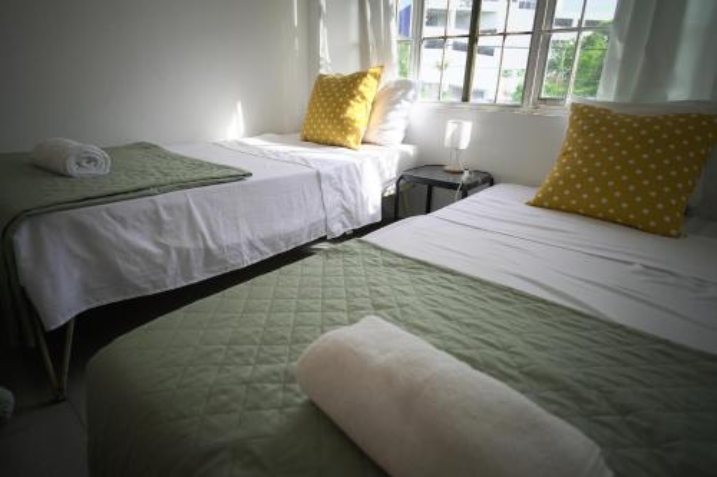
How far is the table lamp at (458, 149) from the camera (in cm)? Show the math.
Opposite edges: (459, 119), (453, 172)
Physical size ≈ 30.9 cm
Size in the image = √((459 - 453)² + (172 - 119)²) = 53 px
Focal length ≈ 380 px
Depth = focal length · physical size / size in the image = 380 · 30.9 / 53 = 221.5 cm
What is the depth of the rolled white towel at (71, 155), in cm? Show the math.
Opposite edges: (32, 149), (110, 167)
Physical size ≈ 31.8 cm
Size in the image = √((110 - 32)² + (167 - 149)²) = 80 px
Depth = focal length · physical size / size in the image = 380 · 31.8 / 80 = 151.1 cm
